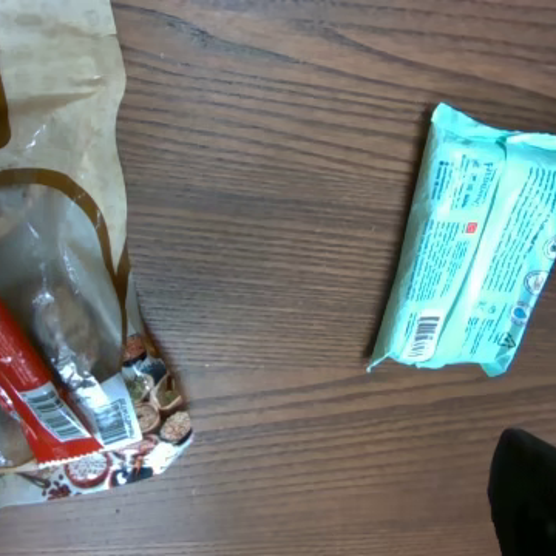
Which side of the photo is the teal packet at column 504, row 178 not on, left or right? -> left
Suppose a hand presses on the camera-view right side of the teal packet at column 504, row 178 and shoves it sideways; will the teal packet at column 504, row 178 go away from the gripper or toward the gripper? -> toward the gripper
